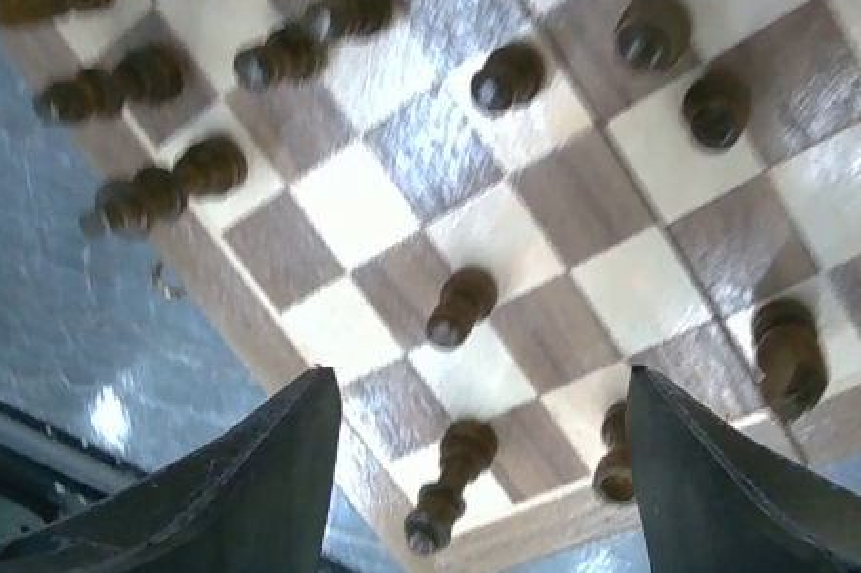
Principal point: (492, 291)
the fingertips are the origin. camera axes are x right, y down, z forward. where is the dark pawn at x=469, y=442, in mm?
[-5, 28, 100]
